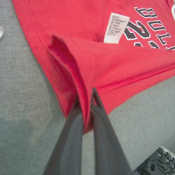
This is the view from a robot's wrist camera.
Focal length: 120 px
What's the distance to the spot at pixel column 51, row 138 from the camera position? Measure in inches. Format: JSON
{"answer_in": 4.7}

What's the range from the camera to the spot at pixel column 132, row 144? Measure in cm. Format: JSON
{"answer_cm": 17.8}

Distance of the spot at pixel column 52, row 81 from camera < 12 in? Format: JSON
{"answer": true}

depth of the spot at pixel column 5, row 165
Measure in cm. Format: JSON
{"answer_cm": 9.7}

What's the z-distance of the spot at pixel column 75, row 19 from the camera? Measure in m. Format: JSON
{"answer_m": 0.151}

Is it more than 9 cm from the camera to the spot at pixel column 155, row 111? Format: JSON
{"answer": true}

